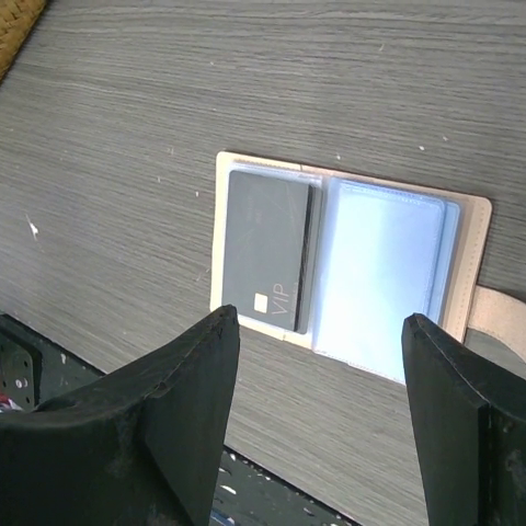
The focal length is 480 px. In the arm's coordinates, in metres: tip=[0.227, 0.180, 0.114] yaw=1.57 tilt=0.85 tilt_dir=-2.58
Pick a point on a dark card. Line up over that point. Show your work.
Dark card: at (270, 202)
Spot straight below the gripper: (422, 268)
Gap right in the image ≈ -0.090 m
Gap up in the image ≈ 0.028 m
Image right, in the arm's axes = (cos(yaw), sin(yaw)) = (cos(1.57), sin(1.57)) = (0.001, 1.000)
Image up, in the arm's axes = (-sin(yaw), cos(yaw)) = (-1.000, 0.001)
Move = gap right × image right + gap up × image up = -0.090 × (0.001, 1.000) + 0.028 × (-1.000, 0.001) = (-0.028, -0.090) m
Goal = tip + move = (0.227, 0.180) + (-0.028, -0.090) = (0.199, 0.090) m
Distance to move = √((-0.028)² + (-0.090)²) = 0.094 m
Lined up before the move (within 0.02 m)? 0.094 ≥ 0.02, so no
